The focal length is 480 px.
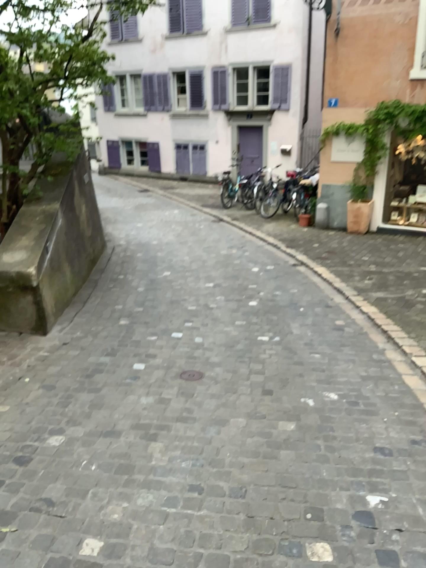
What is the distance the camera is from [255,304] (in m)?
4.78

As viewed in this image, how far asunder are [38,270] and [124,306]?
3.11ft

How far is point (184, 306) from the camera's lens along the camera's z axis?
469 cm

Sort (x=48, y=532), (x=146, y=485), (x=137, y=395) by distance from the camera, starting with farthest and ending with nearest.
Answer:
(x=137, y=395)
(x=146, y=485)
(x=48, y=532)

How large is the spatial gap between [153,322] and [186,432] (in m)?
1.77

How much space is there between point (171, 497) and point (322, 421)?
106 cm

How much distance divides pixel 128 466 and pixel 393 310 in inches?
125

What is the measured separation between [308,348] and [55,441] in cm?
213

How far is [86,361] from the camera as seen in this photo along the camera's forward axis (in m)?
3.56

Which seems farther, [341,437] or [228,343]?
[228,343]

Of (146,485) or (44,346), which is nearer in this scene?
(146,485)

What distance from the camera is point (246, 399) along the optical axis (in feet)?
10.0

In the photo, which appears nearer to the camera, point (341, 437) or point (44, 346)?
point (341, 437)

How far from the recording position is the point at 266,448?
253 cm

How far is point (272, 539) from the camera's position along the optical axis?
194 centimetres

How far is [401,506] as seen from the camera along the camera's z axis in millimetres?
2113

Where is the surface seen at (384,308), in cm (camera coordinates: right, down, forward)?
(169, 30, 467)

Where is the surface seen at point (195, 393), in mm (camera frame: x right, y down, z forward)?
(-111, 757, 3129)

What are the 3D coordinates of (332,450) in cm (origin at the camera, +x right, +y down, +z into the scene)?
(64, 91, 252)

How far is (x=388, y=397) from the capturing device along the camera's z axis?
10.2 feet

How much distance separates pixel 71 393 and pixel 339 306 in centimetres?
276

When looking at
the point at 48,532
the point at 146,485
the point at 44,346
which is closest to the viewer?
the point at 48,532

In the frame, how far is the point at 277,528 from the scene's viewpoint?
6.50 ft
